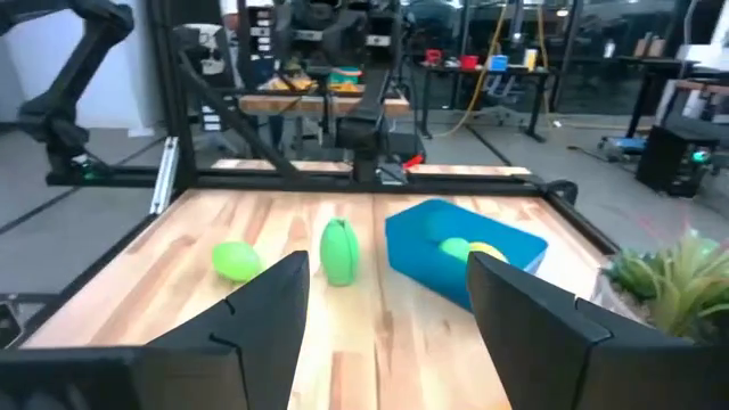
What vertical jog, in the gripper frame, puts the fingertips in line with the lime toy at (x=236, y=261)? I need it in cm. 17.5 cm down
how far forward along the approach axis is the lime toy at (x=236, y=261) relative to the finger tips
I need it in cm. About 31.4 cm
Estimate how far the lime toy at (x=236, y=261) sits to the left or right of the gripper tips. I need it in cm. 17.0 cm left
